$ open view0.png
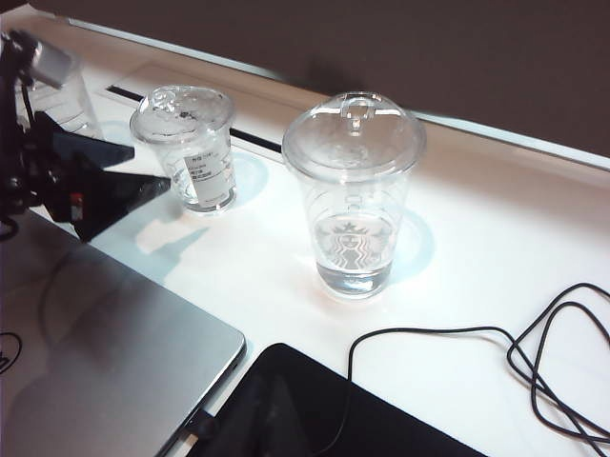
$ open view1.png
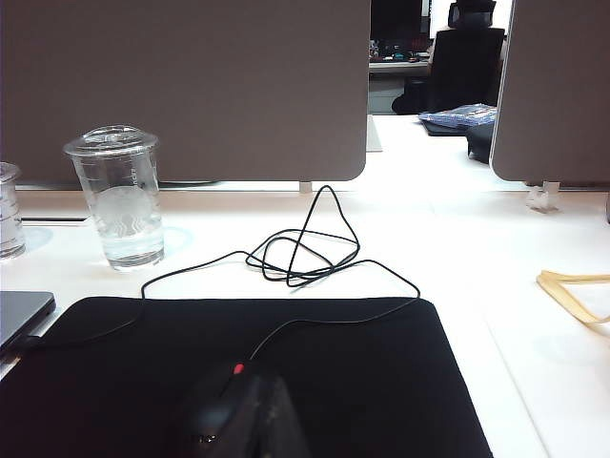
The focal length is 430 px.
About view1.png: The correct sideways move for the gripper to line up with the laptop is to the left.
